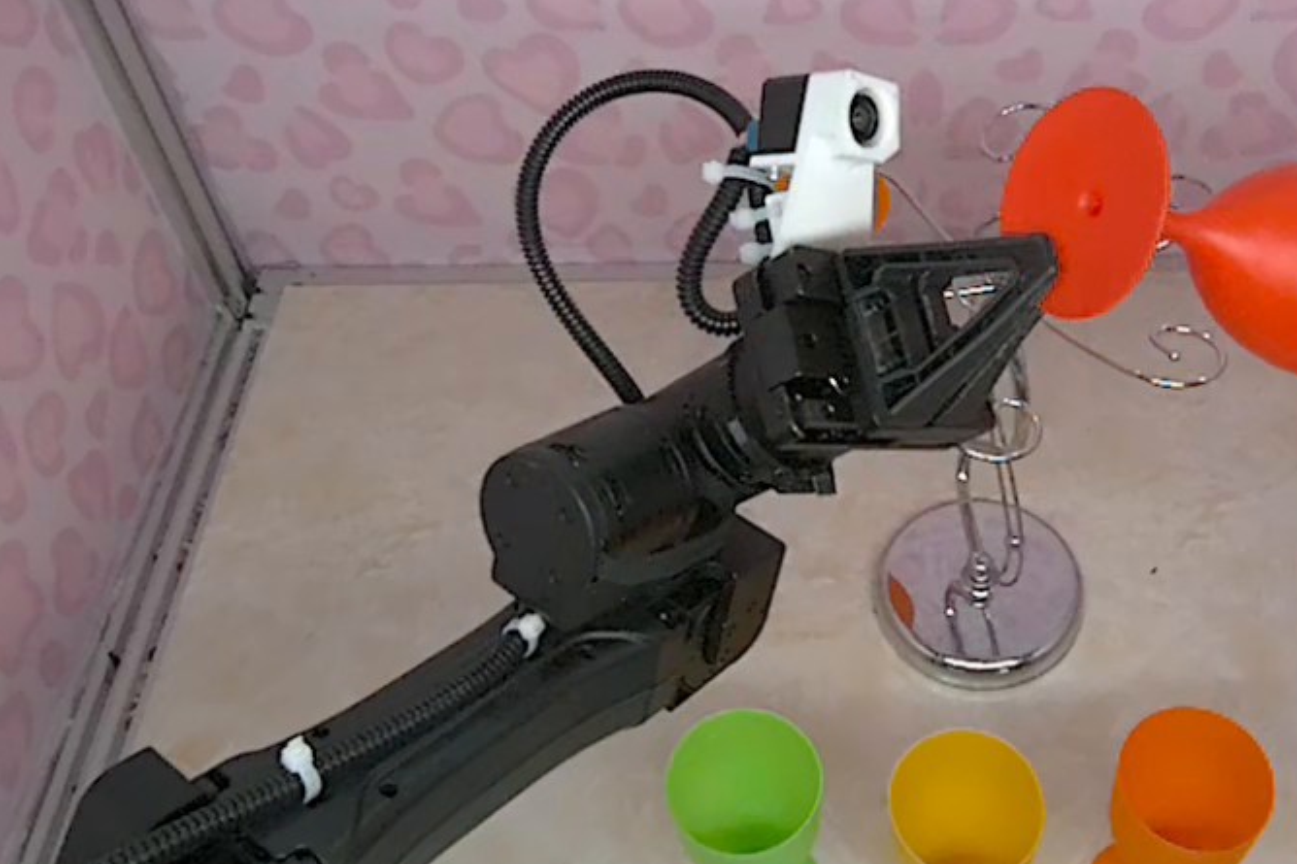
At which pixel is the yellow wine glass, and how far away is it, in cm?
(967, 812), 81.3 cm
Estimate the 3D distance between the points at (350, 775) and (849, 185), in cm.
26.7
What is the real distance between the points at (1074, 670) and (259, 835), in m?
0.636
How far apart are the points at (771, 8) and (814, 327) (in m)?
0.627
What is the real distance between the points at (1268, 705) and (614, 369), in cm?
55.2
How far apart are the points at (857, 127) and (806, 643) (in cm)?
54.5
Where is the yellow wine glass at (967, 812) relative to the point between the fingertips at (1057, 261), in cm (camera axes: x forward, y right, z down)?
33.0, -0.3, 27.9
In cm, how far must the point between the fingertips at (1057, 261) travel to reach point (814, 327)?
8.7
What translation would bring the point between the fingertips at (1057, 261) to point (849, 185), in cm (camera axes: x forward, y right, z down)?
5.2, -6.9, -3.3
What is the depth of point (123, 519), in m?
1.116
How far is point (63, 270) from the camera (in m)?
1.032
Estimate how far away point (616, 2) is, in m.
1.073
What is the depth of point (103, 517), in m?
1.092
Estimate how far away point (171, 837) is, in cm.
48.3
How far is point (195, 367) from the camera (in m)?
1.227
